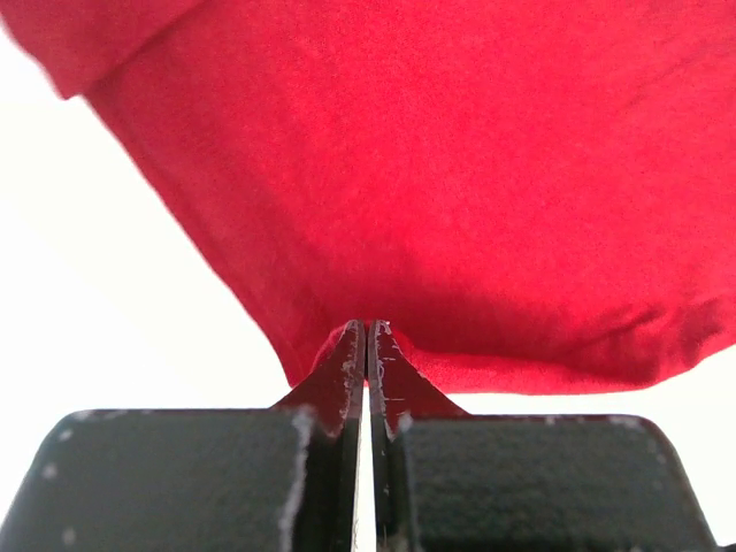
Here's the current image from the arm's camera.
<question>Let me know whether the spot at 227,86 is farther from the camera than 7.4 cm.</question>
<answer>Yes.</answer>
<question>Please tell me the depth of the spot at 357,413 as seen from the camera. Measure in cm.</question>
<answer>About 7.7 cm.</answer>
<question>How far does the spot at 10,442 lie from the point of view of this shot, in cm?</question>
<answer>About 26.5 cm.</answer>
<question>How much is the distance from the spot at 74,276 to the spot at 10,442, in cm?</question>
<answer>About 13.9 cm.</answer>
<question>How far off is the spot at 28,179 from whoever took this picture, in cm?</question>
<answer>About 18.7 cm.</answer>
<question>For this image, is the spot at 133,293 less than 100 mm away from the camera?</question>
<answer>No.</answer>
